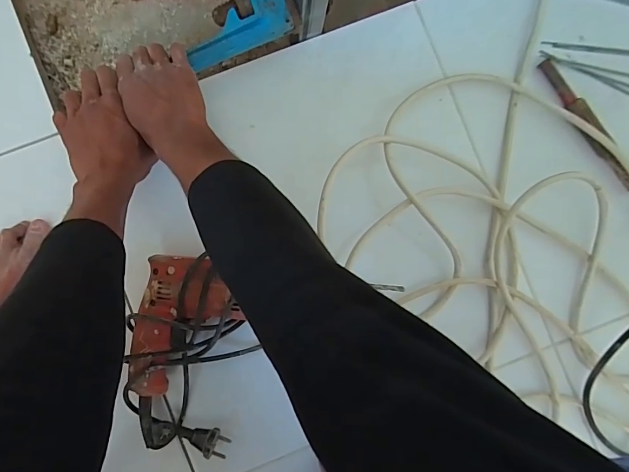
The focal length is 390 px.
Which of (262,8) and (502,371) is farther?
(502,371)

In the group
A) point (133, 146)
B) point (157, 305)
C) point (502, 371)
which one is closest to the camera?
point (133, 146)

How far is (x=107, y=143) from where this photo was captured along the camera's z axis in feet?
1.26

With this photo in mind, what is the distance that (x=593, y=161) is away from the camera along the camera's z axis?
530 millimetres

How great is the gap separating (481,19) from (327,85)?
229 millimetres

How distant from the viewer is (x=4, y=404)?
189mm

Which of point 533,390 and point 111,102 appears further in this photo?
point 533,390

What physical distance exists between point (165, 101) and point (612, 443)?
692 mm

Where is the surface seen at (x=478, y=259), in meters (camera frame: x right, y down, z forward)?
(0.219, 0.032, 0.538)

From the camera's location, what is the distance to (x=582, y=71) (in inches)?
21.93

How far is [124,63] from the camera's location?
427 millimetres

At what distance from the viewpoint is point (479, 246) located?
0.54 metres

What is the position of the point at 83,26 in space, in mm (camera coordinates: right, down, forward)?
(-341, -307, 552)

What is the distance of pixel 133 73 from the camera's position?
404 mm

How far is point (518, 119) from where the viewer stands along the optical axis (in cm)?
53.8

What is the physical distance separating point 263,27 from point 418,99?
21.5cm

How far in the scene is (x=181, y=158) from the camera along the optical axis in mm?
330

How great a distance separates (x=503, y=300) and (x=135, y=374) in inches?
18.48

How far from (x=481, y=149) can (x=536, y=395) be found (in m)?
0.34

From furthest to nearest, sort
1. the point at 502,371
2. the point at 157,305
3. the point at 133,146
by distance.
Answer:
the point at 502,371, the point at 157,305, the point at 133,146

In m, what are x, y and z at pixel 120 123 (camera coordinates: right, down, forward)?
(-0.207, -0.119, 0.400)

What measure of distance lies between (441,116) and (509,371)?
0.35m
